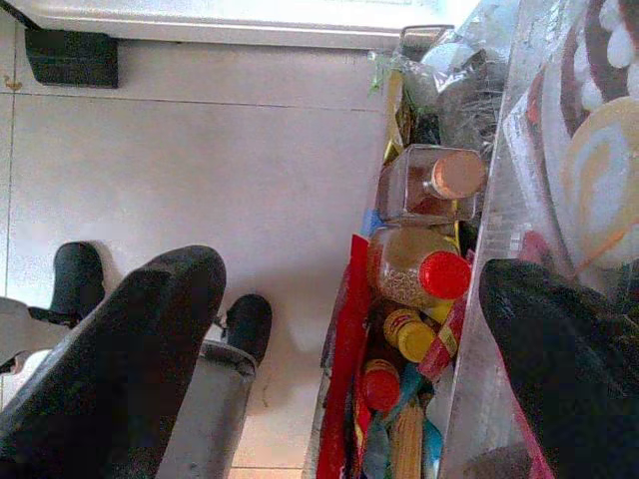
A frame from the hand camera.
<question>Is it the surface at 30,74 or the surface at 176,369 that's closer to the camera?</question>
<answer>the surface at 176,369</answer>
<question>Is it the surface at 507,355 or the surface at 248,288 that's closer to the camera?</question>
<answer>the surface at 507,355</answer>
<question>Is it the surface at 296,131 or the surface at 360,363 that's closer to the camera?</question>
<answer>the surface at 360,363</answer>
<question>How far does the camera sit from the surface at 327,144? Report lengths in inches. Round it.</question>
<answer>about 25 in</answer>
